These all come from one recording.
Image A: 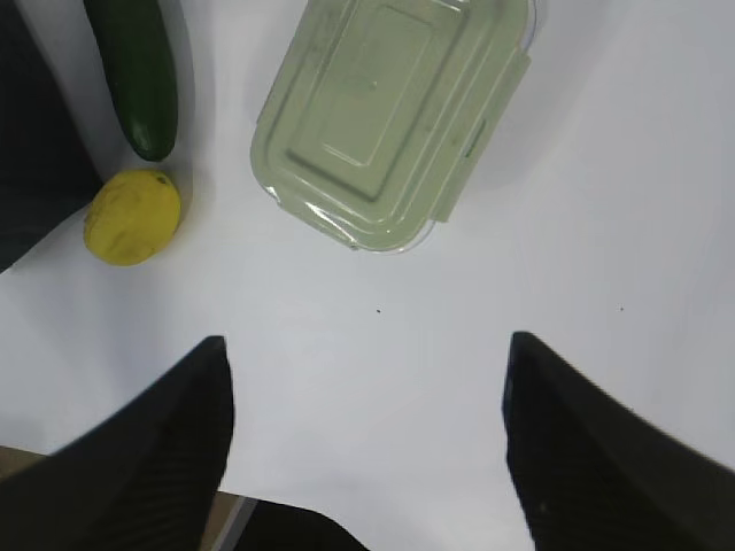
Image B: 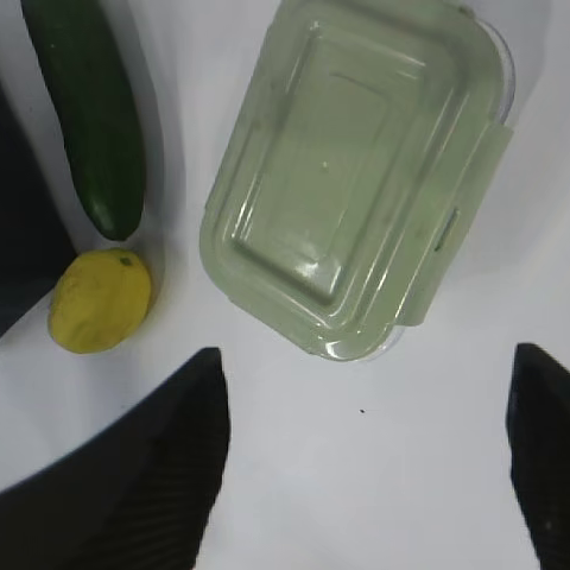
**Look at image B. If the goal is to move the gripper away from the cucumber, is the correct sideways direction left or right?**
right

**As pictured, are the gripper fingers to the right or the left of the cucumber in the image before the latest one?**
right

